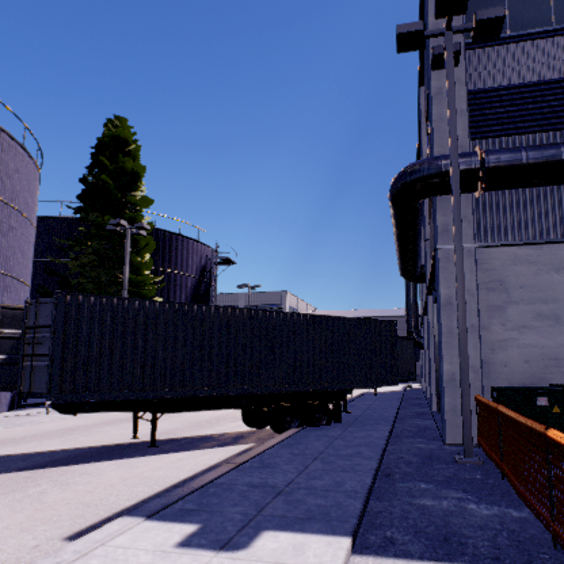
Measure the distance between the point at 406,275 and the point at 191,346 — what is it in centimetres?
1241

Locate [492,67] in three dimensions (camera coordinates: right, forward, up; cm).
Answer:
(588, 1200, 590)

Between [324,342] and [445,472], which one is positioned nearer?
[445,472]

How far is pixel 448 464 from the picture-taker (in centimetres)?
835

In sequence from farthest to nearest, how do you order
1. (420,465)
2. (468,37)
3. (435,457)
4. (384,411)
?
1. (384,411)
2. (468,37)
3. (435,457)
4. (420,465)

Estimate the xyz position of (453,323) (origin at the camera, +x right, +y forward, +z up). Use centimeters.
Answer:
(445, 1082, -109)

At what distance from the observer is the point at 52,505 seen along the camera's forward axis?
6748 millimetres

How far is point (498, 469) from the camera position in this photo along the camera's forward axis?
7827mm

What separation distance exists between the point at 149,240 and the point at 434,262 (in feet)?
64.9

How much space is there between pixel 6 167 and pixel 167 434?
14.5 metres

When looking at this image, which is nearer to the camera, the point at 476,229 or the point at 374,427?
the point at 476,229

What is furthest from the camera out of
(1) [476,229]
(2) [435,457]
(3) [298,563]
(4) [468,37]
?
(4) [468,37]

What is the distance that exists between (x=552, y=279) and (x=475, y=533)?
25.9 feet

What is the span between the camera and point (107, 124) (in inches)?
1158

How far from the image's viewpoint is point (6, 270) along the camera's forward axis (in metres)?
20.2

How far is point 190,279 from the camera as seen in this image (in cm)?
3516

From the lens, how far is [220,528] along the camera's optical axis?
487 centimetres

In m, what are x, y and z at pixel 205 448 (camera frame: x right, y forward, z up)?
(-1.95, 11.23, -4.37)

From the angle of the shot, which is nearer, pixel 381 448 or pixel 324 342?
pixel 381 448

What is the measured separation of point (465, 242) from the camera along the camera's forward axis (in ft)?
36.5

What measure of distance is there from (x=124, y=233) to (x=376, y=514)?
25.2 metres

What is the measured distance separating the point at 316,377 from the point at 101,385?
625cm

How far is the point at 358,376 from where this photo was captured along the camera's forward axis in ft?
47.4
